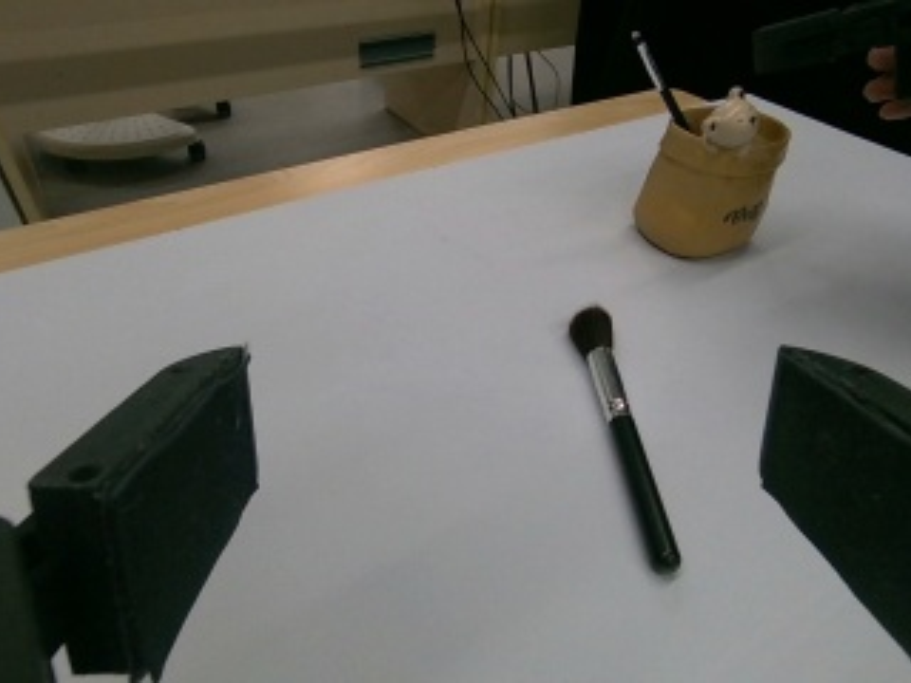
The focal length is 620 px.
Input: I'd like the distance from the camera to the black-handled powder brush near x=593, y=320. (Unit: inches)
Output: 13.0 inches
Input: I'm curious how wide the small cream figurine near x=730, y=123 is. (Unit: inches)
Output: 1.1 inches
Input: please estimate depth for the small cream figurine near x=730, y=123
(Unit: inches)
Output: 13.6 inches
